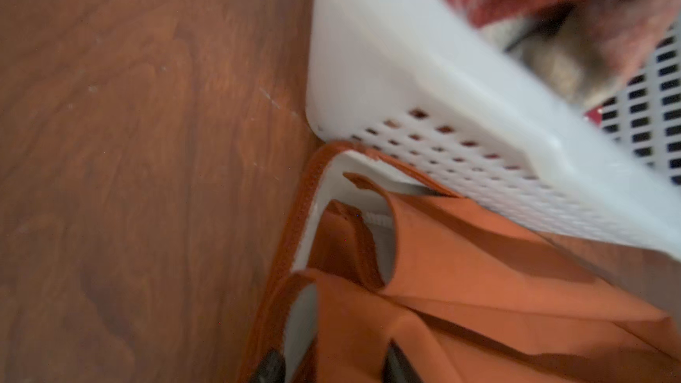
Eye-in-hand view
Left/right offset of the skirt at <494, 290> with respect to the end effector in inches? A rough figure will do. Number only. Positive means right. 3
Moving forward 2.8 inches along where it's aimed, does the hand stay short of the skirt at <494, 290>? No.
